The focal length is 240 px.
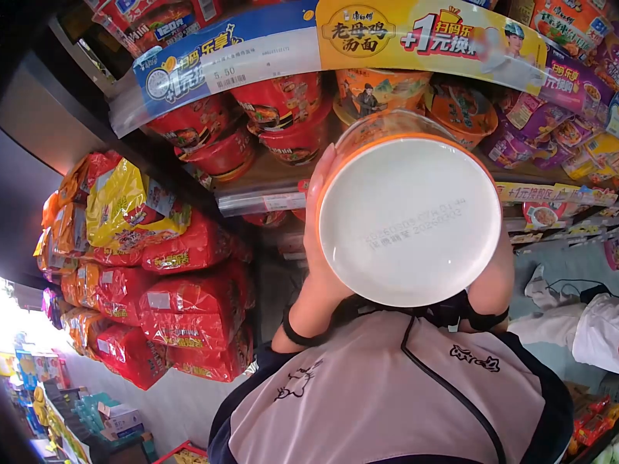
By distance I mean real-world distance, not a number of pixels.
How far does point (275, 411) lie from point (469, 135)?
431 mm

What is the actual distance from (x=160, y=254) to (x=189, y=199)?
0.475ft

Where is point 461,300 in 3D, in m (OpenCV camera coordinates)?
(0.218, 0.098, 0.281)

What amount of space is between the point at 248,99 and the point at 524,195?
525 mm

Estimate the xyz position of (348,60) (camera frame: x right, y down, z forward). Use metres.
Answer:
(0.025, -0.130, 0.143)

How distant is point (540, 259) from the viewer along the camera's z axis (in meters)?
1.063

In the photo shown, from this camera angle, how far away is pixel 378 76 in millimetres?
192

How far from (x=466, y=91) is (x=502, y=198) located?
0.214 m

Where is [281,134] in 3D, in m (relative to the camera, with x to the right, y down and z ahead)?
(-0.039, -0.131, 0.299)

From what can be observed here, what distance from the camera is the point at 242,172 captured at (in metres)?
0.417

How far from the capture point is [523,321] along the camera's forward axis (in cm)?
78.2

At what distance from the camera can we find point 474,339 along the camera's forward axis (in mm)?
217

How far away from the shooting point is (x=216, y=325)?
0.379 m

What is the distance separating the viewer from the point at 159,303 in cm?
38.2

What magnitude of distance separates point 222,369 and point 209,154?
1.410ft

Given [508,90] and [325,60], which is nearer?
[325,60]

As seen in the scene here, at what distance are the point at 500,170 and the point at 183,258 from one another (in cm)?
64.0

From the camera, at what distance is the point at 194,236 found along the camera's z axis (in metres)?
0.422

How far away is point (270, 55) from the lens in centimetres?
14.3
